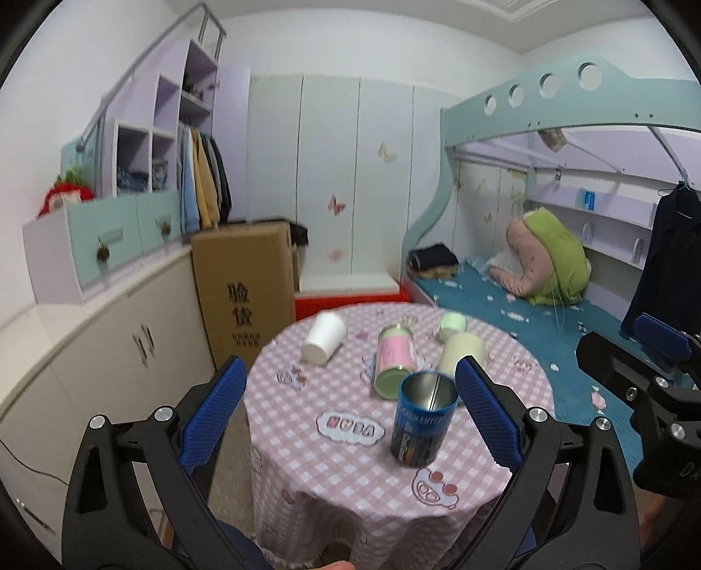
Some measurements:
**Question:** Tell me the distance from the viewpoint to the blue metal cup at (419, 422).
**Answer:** 9.3in

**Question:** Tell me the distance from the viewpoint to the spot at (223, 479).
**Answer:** 30.6in

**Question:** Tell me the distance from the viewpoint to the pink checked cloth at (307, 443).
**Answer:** 11.9in

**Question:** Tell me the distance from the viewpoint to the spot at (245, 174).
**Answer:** 60.8in

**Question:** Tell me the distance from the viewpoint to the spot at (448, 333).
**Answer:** 20.2in

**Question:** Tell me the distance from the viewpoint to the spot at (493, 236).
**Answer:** 78.4in

